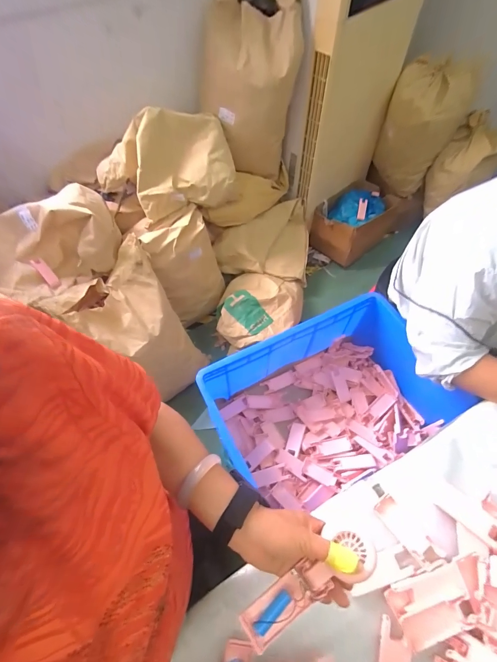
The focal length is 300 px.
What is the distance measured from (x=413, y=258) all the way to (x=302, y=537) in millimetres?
663

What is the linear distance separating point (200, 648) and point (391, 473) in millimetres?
392

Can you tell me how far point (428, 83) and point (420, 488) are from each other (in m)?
1.648

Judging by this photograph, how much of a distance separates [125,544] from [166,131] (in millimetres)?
1481

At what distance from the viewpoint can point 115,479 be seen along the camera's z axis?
224 millimetres

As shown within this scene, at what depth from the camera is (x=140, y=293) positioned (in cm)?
109.0

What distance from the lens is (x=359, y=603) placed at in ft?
1.357

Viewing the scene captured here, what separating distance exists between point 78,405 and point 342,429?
735 mm

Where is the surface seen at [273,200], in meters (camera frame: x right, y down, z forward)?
(0.118, -0.621, 1.529)

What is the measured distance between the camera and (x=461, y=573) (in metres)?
0.418

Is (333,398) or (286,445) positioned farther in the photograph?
(333,398)

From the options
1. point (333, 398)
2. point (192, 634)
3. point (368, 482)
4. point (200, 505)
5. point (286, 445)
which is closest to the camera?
point (200, 505)

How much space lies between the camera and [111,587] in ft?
0.685

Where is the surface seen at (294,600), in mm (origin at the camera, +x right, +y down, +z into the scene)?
(51, 300, 316)

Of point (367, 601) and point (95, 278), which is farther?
point (95, 278)

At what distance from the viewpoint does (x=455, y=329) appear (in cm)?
58.2

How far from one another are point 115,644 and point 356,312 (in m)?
0.817

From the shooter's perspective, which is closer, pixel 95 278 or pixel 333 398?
pixel 333 398

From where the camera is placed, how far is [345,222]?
1656 millimetres

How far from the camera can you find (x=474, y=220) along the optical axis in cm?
61.4

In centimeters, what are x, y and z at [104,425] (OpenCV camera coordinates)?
(-11.2, 7.4, 22.3)

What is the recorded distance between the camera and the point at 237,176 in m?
1.383

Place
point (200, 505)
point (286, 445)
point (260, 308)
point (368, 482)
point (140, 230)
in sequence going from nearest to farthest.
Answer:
1. point (200, 505)
2. point (368, 482)
3. point (286, 445)
4. point (140, 230)
5. point (260, 308)
